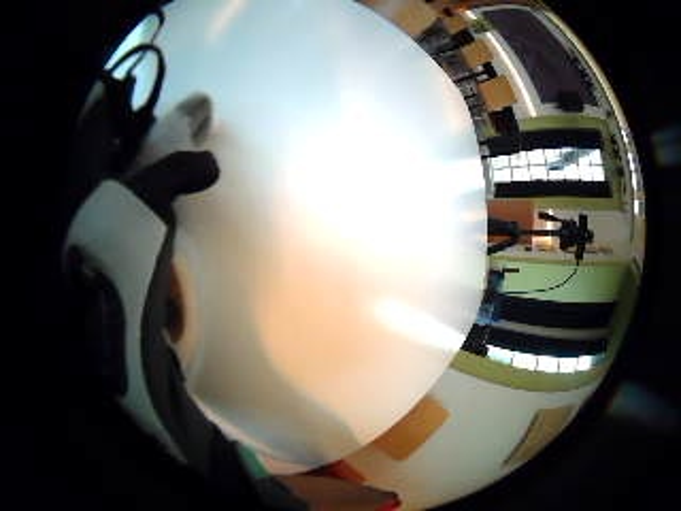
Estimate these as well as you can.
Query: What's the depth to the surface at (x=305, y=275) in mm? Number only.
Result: 72
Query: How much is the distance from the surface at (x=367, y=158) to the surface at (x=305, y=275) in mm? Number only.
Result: 72
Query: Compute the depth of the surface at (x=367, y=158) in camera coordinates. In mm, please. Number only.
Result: 85
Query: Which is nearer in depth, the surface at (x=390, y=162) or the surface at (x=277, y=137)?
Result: surface at (x=277, y=137)
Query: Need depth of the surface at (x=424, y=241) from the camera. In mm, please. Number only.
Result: 128
